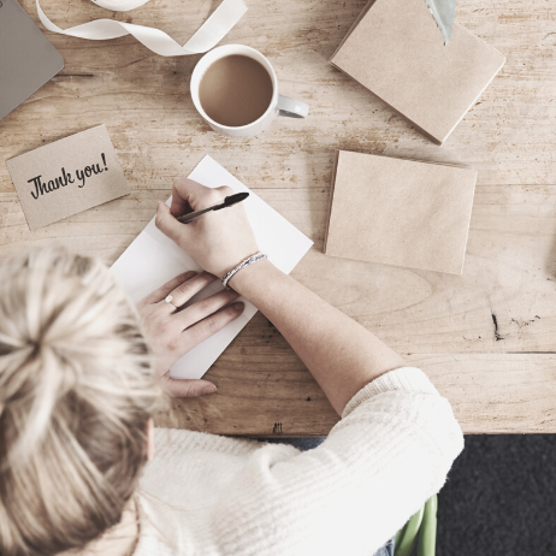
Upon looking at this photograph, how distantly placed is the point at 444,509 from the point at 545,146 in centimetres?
93

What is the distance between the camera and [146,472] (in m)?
0.71

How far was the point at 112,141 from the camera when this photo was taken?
32.1 inches

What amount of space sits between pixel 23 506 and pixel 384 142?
65 centimetres

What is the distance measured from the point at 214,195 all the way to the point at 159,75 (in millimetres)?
212

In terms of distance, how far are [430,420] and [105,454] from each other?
0.40 metres

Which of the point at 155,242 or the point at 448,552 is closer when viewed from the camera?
the point at 155,242

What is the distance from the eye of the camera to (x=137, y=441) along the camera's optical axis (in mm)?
466

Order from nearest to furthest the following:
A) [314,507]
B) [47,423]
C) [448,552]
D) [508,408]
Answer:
[47,423]
[314,507]
[508,408]
[448,552]

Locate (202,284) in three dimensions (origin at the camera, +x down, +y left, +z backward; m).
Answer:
(0.01, 0.11, -0.79)

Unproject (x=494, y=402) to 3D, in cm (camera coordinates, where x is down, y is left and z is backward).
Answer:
(17, -30, -77)

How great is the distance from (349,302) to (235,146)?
0.28 metres

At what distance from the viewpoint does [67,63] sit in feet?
2.72

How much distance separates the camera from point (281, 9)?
0.82 m

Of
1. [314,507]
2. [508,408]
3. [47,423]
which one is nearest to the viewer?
[47,423]

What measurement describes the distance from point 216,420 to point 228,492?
158 mm

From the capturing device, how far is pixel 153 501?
1.94 feet

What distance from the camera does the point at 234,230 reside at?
0.77 m

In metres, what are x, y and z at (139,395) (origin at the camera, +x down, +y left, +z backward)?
(0.10, 0.12, -0.46)

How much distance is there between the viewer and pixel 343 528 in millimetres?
581

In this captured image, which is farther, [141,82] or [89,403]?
[141,82]

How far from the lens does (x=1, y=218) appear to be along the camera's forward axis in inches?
31.8

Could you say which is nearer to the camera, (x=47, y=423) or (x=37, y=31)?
(x=47, y=423)
